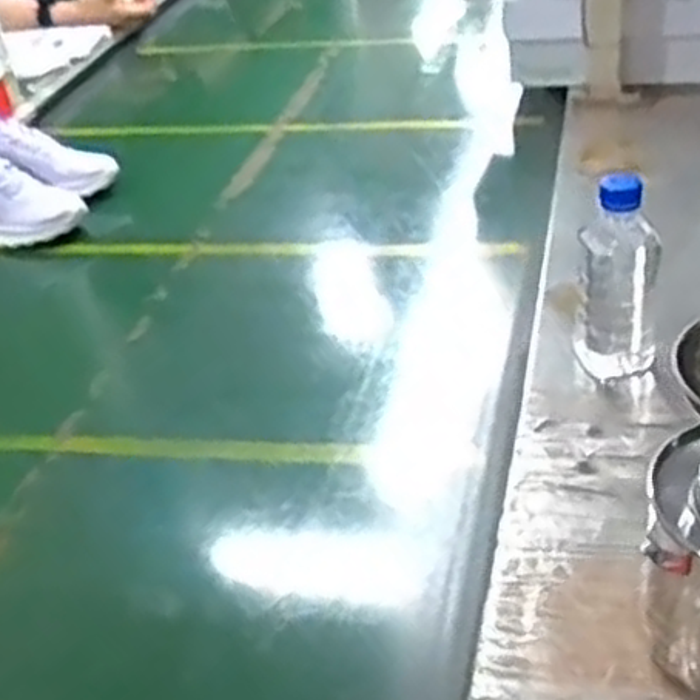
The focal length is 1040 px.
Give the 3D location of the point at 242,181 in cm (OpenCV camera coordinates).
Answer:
(-13.4, -21.3, 139.2)

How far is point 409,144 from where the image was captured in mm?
1477

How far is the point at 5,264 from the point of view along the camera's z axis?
51.77 inches

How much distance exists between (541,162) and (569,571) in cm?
82.6

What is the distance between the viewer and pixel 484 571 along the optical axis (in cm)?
69.9

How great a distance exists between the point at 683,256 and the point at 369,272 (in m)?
0.367

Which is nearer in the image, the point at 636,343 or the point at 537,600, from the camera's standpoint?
the point at 537,600

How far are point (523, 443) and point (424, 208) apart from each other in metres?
0.519

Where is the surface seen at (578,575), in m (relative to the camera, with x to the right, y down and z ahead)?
(0.153, 0.150, 0.673)

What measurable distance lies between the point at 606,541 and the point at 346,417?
0.306 meters

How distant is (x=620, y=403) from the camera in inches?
33.44

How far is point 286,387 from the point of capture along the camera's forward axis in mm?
1017

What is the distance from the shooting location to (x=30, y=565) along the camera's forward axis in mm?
774

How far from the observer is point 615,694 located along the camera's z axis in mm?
599

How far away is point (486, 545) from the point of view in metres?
0.721

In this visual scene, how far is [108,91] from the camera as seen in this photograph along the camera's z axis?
200.8cm

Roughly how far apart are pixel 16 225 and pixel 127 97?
0.803m

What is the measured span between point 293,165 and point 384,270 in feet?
1.126

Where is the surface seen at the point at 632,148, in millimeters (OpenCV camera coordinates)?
(366, -256, 1353)
